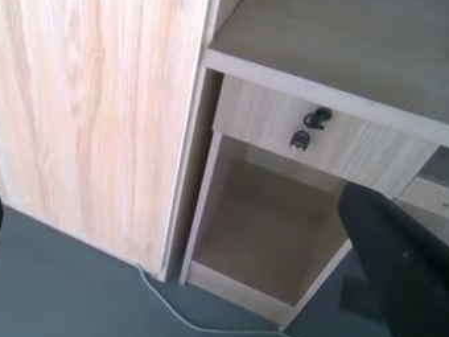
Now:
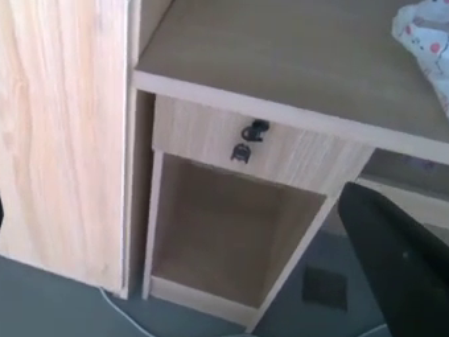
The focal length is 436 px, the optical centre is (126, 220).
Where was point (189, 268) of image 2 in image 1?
[229, 259]
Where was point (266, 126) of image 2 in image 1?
[329, 114]
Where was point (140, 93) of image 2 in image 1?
[209, 71]
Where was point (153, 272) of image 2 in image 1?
[194, 258]
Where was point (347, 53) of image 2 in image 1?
[420, 52]
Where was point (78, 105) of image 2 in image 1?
[148, 79]
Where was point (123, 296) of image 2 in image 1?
[161, 279]
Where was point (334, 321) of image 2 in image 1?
[369, 332]
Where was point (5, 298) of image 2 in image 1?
[48, 265]
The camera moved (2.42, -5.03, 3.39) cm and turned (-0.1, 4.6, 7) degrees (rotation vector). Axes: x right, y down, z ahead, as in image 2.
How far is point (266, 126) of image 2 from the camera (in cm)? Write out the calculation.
In image 1: (329, 114)
Lens distortion: small
Corrected for the turn = (329, 114) rotated by (0.1, -4.6, -7) degrees = (274, 95)
Shift in y = 95 - 126 = -31 px
Pixels from centre = 95 - 220 = -125 px
Depth = (focal length * move down - pixels from centre * move ahead) / shift = (436 * (-5.03) - (-125) * 3.39) / (-31) = (-2193.08 - (-423.75)) / (-31) = -1769.33 / (-31) = 57.1 cm
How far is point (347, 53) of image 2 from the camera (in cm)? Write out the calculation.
In image 1: (420, 52)
Lens distortion: small
Corrected for the turn = (420, 52) rotated by (0.1, -4.6, -7) degrees = (351, 28)
Shift in y = 28 - 53 = -25 px
Pixels from centre = 28 - 220 = -192 px
Depth = (focal length * move down - pixels from centre * move ahead) / shift = (436 * (-5.03) - (-192) * 3.39) / (-25) = (-2193.08 - (-650.88)) / (-25) = -1542.2 / (-25) = 61.7 cm
